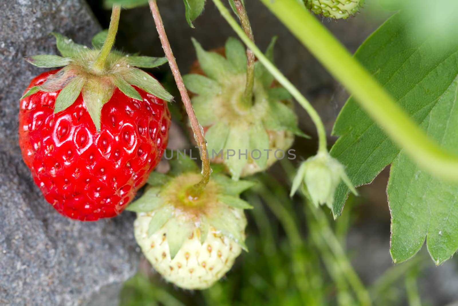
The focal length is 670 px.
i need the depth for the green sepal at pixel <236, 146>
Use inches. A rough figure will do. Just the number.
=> 6
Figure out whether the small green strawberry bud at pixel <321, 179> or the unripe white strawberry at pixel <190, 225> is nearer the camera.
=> small green strawberry bud
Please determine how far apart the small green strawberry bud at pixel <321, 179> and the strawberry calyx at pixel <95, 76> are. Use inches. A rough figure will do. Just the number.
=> 2
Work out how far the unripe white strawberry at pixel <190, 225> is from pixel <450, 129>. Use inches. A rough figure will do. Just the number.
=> 2
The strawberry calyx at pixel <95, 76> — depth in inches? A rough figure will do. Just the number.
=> 5
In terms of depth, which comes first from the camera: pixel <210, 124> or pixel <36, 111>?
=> pixel <36, 111>
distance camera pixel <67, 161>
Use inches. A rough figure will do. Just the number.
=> 5
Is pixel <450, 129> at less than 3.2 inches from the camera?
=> No.
